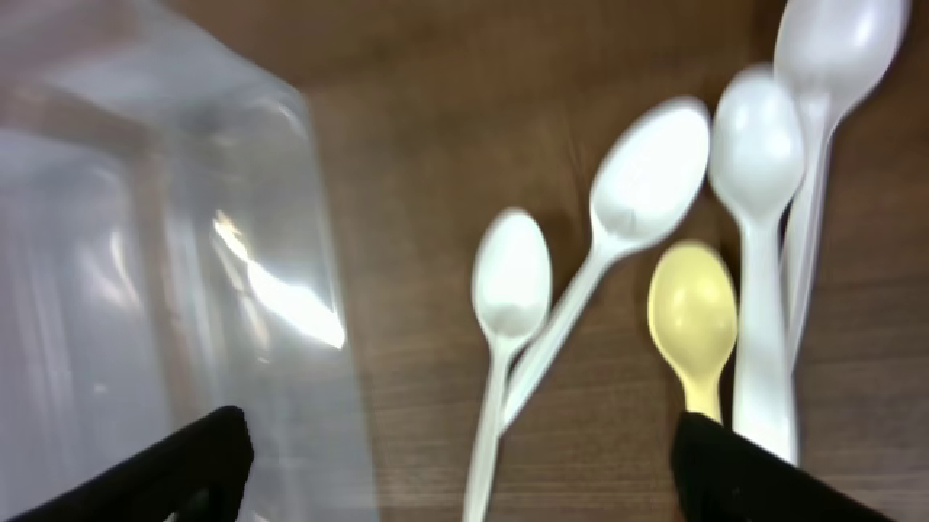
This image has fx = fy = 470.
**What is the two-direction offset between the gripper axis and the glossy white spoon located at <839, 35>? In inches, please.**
5.3 in right, 2.9 in up.

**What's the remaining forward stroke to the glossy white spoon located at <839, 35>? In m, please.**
0.114 m.

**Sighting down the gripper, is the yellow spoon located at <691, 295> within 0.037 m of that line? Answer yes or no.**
No.

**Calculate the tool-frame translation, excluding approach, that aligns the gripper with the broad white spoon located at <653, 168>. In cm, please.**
7.6 cm right, 2.6 cm up.

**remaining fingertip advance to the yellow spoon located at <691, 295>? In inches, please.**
3.6 in.

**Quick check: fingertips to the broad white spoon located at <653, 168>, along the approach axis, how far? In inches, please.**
4.5 in.

